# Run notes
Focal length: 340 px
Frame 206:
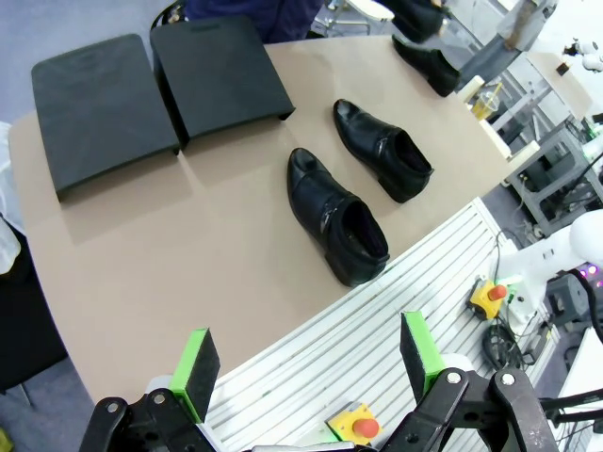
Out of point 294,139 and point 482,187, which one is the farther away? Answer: Point 482,187
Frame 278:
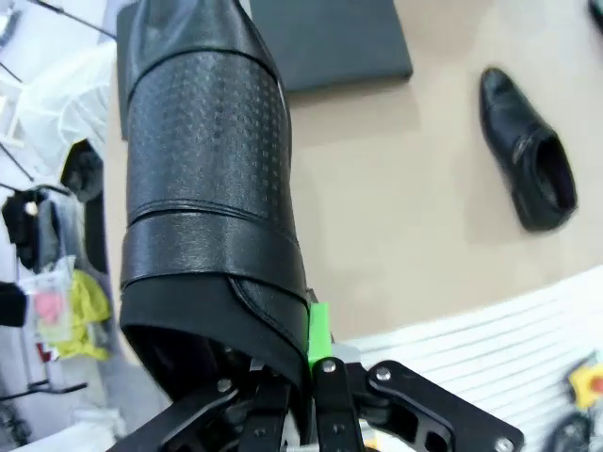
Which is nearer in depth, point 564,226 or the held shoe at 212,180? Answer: The held shoe at 212,180
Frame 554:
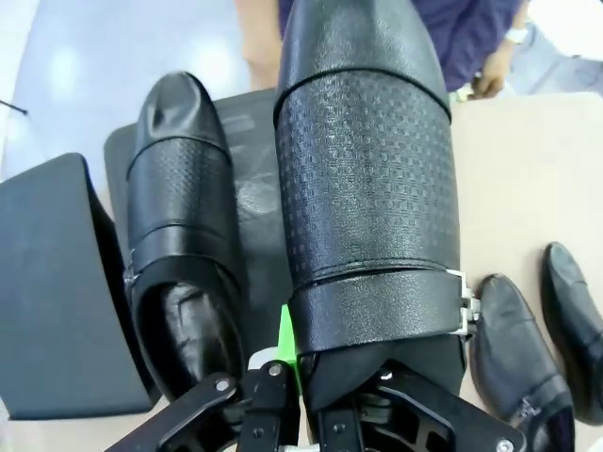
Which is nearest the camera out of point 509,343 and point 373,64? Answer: Point 373,64
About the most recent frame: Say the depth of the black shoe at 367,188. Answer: 4.0 inches
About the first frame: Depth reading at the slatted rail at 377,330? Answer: 28.3 inches
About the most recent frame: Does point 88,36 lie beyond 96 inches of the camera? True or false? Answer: False
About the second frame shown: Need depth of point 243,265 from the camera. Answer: 4.1 inches
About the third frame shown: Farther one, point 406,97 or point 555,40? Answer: Point 555,40
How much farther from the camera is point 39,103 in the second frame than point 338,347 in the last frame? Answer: 26.5 inches
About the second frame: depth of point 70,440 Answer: 43.5 inches
